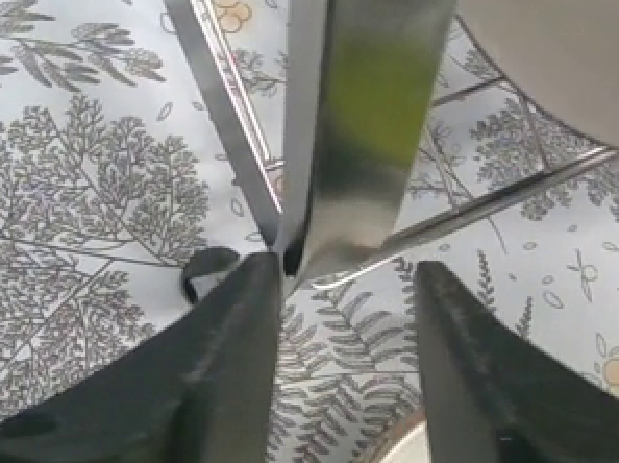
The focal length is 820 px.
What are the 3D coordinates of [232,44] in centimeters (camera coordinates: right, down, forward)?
(-2.8, -6.8, 29.5)

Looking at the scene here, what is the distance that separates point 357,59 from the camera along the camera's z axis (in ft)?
0.334

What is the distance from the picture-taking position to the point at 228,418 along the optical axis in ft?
0.301

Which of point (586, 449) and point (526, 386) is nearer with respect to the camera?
point (586, 449)

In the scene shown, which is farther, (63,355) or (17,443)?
(63,355)

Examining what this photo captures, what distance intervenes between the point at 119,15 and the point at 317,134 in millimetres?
195

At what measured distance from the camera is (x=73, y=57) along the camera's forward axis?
11.02 inches

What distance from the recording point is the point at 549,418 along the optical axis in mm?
77

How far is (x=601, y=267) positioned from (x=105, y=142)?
0.201 meters

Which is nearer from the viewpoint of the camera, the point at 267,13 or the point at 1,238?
the point at 1,238

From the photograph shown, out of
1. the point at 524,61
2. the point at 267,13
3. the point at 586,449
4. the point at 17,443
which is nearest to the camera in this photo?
the point at 586,449

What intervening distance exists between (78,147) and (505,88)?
6.54 inches

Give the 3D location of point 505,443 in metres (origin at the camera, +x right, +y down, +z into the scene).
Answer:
(0.017, 0.018, 0.070)

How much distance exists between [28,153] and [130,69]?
0.146 feet

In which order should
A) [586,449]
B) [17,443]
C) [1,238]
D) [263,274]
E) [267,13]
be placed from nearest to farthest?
1. [586,449]
2. [17,443]
3. [263,274]
4. [1,238]
5. [267,13]

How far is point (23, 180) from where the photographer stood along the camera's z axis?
10.76 inches

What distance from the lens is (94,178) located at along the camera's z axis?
27.9 centimetres

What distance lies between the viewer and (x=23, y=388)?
0.269 metres

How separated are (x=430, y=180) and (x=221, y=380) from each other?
230 millimetres

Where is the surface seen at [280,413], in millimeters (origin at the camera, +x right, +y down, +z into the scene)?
(-10, 63, 291)

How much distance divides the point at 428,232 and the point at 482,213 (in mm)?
24

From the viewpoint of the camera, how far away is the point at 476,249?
12.45 inches

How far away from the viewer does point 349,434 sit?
297mm
